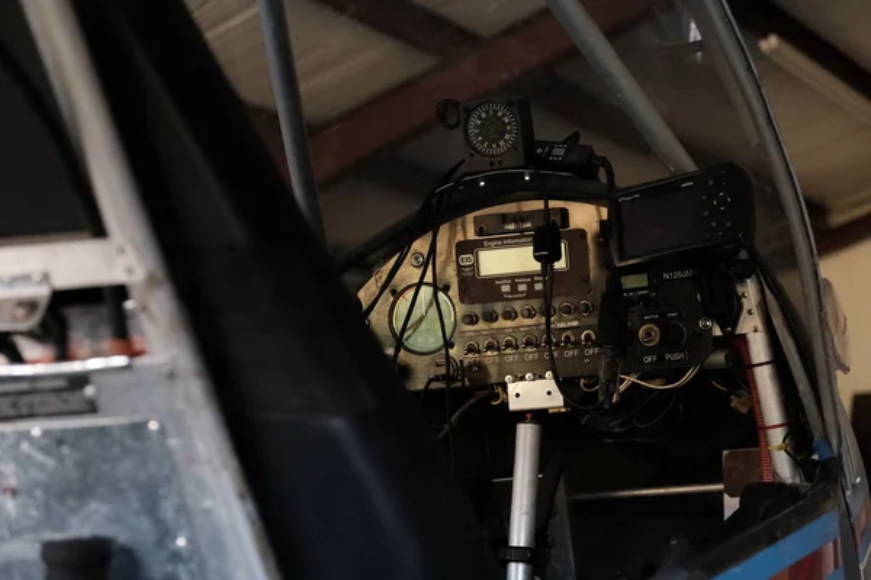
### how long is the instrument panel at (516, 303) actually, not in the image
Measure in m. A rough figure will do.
around 0.4 m

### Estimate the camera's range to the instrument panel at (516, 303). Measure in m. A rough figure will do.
around 1.6 m

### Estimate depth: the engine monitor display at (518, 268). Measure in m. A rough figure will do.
around 1.6 m

